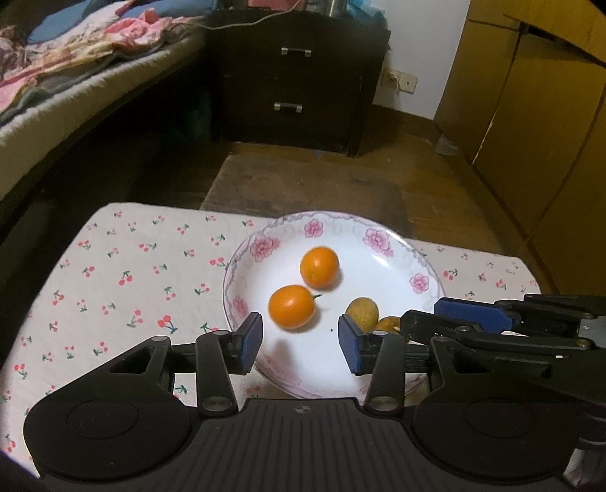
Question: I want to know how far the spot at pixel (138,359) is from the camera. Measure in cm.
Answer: 7.9 centimetres

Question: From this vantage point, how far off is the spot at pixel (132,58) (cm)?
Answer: 35.4 centimetres

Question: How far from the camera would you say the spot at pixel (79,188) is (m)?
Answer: 0.290 metres

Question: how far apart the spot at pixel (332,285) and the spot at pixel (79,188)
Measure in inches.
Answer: 13.9 inches

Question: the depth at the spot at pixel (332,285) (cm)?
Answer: 25.2 centimetres

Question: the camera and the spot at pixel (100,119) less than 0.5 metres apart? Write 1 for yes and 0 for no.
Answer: 1

